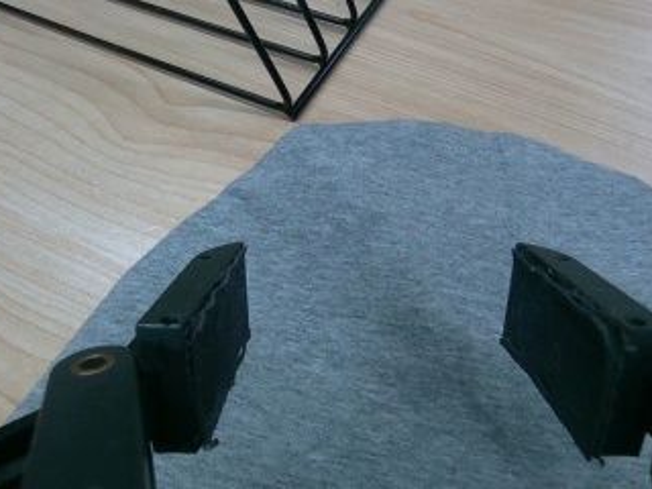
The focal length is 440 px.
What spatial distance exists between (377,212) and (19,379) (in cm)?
12.4

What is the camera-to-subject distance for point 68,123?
191 mm

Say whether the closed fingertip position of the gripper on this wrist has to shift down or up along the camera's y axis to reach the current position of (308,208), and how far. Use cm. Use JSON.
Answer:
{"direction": "up", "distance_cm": 1.9}

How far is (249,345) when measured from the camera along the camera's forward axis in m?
0.138

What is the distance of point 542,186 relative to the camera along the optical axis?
16.0cm

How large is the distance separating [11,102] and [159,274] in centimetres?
12.2

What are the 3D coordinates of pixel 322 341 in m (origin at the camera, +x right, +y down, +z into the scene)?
(-0.001, 0.030, 0.138)

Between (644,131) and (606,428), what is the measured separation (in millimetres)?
165

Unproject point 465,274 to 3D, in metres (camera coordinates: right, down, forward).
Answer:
(0.045, 0.010, 0.142)

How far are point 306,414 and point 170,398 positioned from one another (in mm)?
68

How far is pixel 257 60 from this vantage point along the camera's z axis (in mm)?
208

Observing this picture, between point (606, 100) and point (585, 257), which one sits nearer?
point (585, 257)

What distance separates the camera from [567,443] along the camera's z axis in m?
0.119

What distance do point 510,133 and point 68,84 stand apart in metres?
0.194

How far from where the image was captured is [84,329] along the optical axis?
0.453 feet

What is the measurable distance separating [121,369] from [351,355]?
8.2 cm

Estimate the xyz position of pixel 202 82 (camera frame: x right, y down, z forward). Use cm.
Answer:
(-5.5, -7.2, 19.9)

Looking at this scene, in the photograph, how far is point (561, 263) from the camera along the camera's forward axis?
0.283ft

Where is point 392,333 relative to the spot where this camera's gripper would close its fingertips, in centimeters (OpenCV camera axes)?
(0.8, 2.1, 2.4)

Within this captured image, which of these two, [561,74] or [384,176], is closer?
[384,176]

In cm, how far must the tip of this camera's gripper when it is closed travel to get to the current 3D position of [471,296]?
4.4

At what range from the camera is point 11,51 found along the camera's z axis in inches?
8.46

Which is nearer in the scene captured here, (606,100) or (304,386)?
(304,386)

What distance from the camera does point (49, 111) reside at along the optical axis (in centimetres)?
19.5

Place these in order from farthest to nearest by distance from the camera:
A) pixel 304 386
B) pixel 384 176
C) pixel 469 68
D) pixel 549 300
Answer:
pixel 469 68, pixel 384 176, pixel 304 386, pixel 549 300

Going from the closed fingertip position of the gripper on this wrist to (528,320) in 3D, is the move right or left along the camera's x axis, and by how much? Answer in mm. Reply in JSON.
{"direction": "right", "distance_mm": 29}

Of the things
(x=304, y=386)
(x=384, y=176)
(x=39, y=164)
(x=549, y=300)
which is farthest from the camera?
(x=39, y=164)
